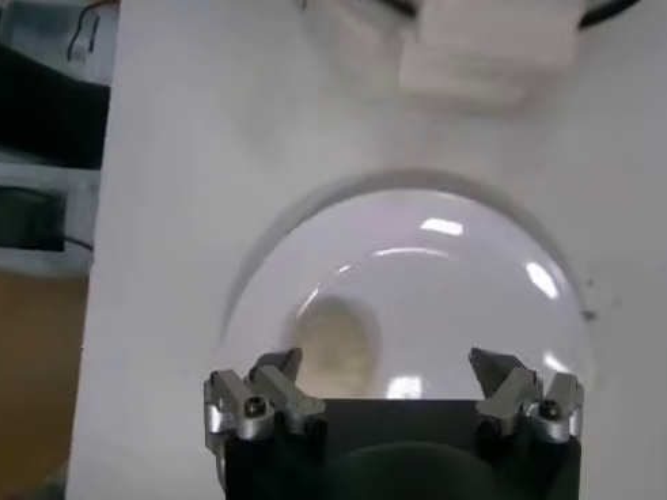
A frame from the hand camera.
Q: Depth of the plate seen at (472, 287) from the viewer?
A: About 374 millimeters.
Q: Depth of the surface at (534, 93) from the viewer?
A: About 392 millimeters.
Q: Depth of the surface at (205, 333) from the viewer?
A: About 382 millimeters.
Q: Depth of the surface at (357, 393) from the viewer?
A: About 371 millimeters.
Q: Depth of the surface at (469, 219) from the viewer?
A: About 360 millimeters.
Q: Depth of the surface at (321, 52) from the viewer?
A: About 398 millimeters.
